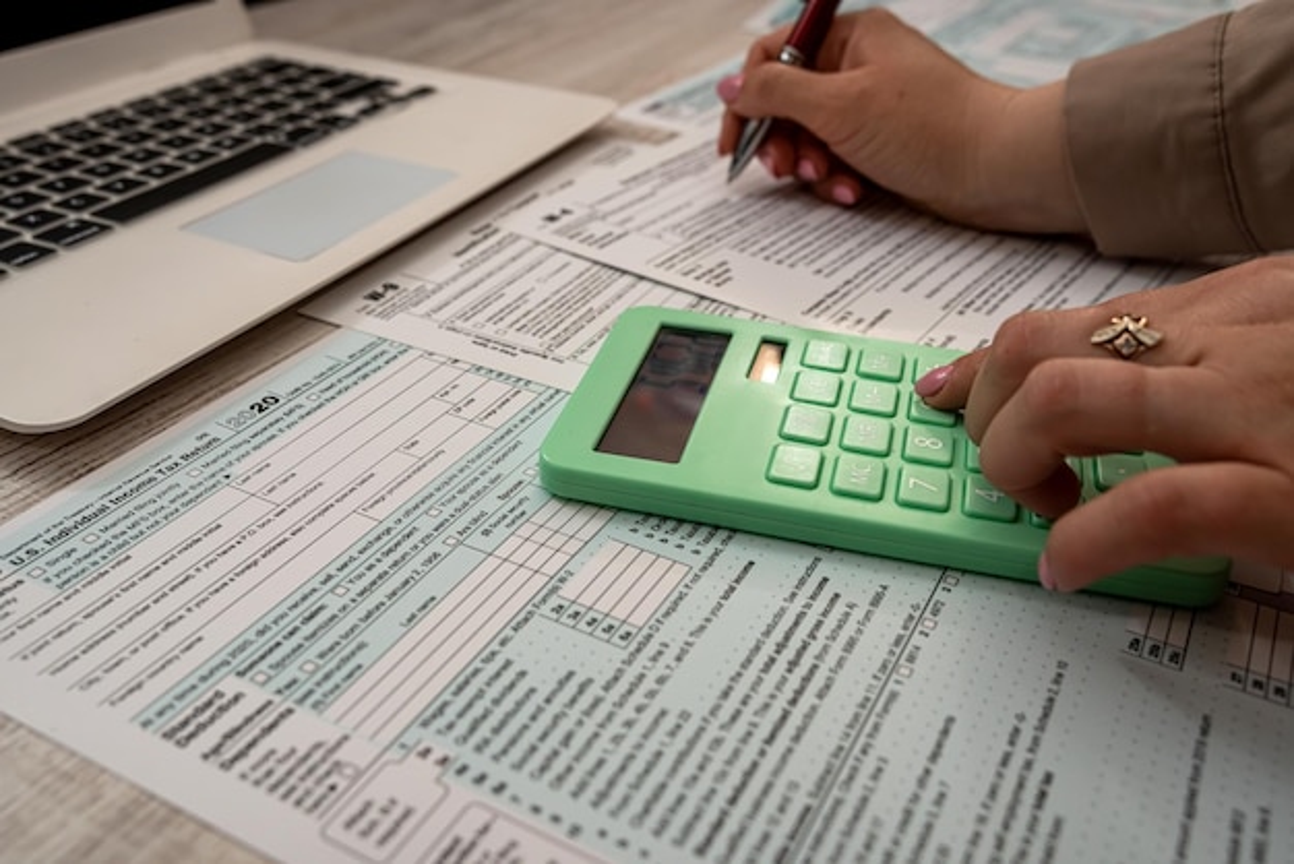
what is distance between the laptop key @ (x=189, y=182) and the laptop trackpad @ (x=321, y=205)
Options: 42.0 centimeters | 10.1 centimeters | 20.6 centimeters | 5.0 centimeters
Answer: 5.0 centimeters
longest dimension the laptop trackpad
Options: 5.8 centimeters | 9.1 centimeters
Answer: 9.1 centimeters
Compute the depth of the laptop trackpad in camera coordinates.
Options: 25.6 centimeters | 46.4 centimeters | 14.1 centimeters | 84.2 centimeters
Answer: 46.4 centimeters
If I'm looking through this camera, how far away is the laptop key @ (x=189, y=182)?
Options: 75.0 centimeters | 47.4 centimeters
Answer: 47.4 centimeters
